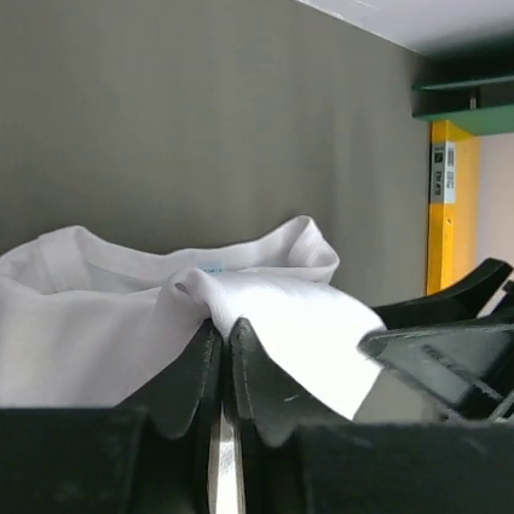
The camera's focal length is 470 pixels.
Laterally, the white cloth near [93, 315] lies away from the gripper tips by 5.2 centimeters left.
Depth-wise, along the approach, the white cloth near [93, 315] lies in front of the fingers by 2.3 centimeters.
